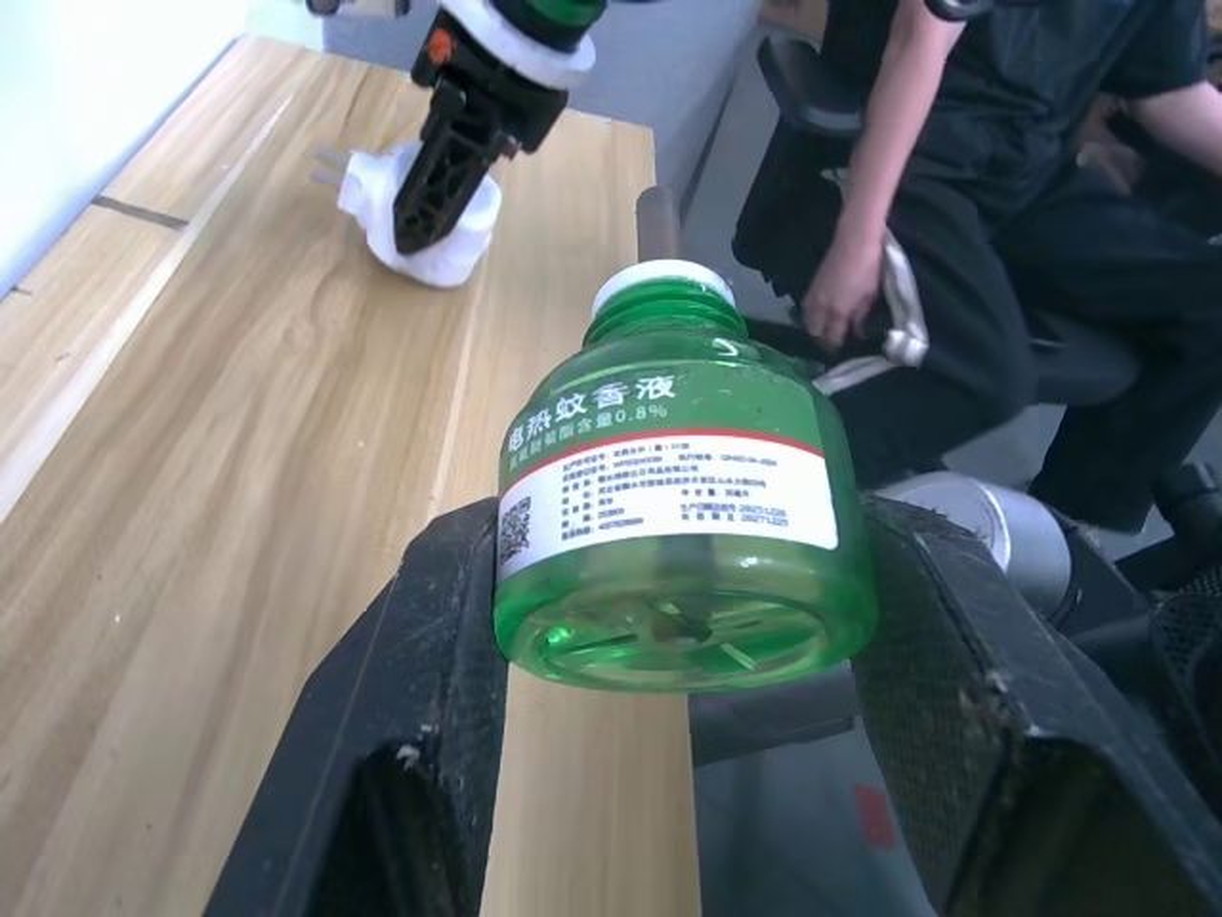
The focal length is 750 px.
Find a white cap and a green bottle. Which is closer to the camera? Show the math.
White cap: pixel (669, 268), depth ≈ 10.5 cm
Green bottle: pixel (680, 545), depth ≈ 6.9 cm
Compare the depths: 6.9 < 10.5
Answer: green bottle
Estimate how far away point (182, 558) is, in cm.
25.7
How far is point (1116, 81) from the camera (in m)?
0.90
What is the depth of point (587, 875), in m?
0.23
